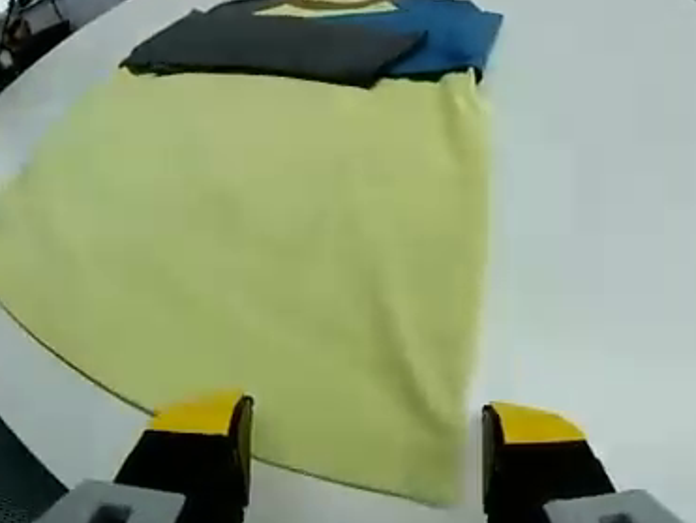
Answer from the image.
What is the distance between pixel (621, 115) and pixel (516, 197), measured point to point? [cm] Roughly is fine. Tell me briefly.

Approximately 13 centimeters.

which one closer to camera, pixel (34, 205) or pixel (681, 141)? Answer in a sentence.

Pixel (681, 141) is the nearer one.

Tell which is farther away: pixel (59, 392) or pixel (621, 115). Answer in a sentence.

Pixel (621, 115) lies farther out.

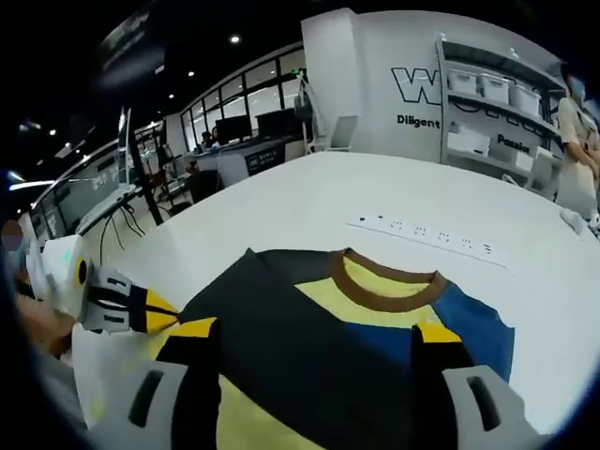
What is the distance between pixel (143, 216) and the garment located at (328, 356), measured point to point? [cm] Roughly is fine. Tell me briefly.

Approximately 440 centimeters.

which one closer to camera, pixel (174, 276) or the collar located at (384, 277)? Answer in a sentence.

The collar located at (384, 277) is the nearer one.

Tell which is farther away: pixel (317, 396) or the garment located at (328, 356). Answer in a sentence.

The garment located at (328, 356) lies farther out.

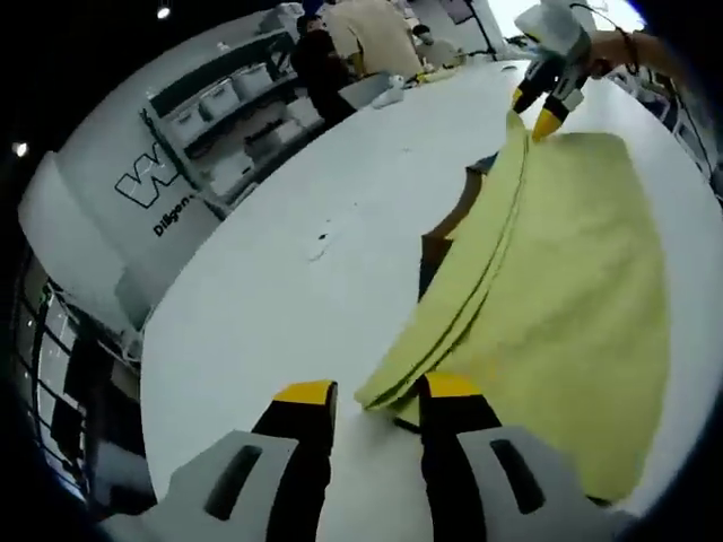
What is the distance between the big round white table located at (282, 294) and pixel (555, 229), measured point to point? [cm] Roughly is fine. Tell me briefly.

Approximately 27 centimeters.

which one closer to camera, the big round white table located at (282, 294) or pixel (380, 146)? Answer in a sentence.

The big round white table located at (282, 294) is the nearer one.

Tell which is farther away: pixel (280, 113) or pixel (185, 181). Answer in a sentence.

Pixel (280, 113) lies farther out.

